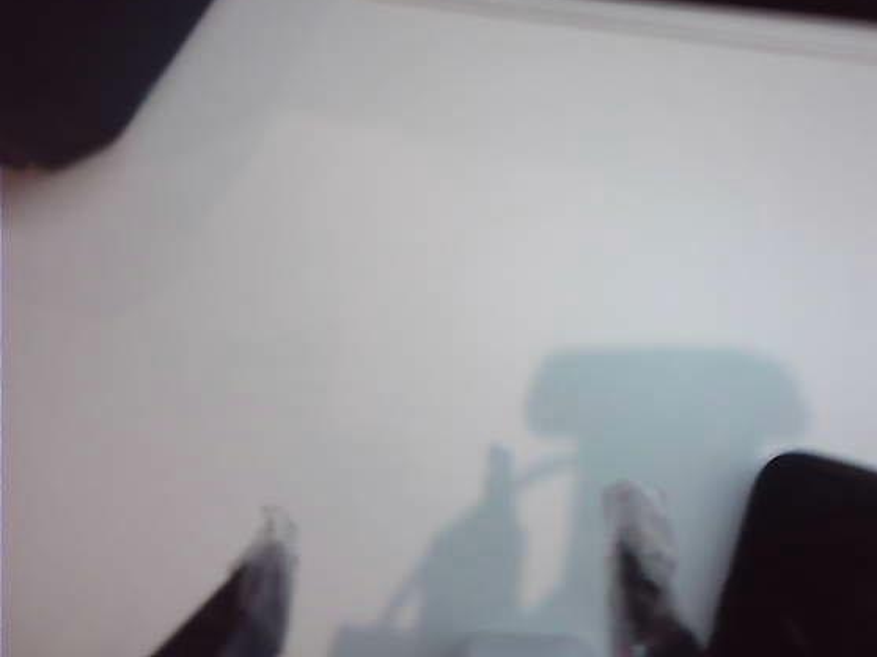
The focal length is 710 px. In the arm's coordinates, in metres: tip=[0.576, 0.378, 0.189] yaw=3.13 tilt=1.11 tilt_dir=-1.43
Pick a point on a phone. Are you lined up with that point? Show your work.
Phone: pixel (865, 565)
Where the gripper would land if it went straight down: (614, 639)
Offset right in the image ~ 0.070 m
Offset up in the image ~ 0.017 m
Image right, in the arm's axes = (cos(yaw), sin(yaw)) = (cos(3.13), sin(3.13)) = (-1.000, 0.012)
Image up, in the arm's axes = (-sin(yaw), cos(yaw)) = (-0.012, -1.000)
Move = offset right * image right + offset up * image up = 0.070 * (-1.000, 0.012) + 0.017 * (-0.012, -1.000) = (-0.070, -0.016) m
New position = tip + move = (0.576, 0.378) + (-0.070, -0.016) = (0.506, 0.362) m
Distance to move = sqrt((-0.070)**2 + (-0.016)**2) = 0.072 m
Lined up (within 0.02 m)? 0.072 >= 0.02, so no
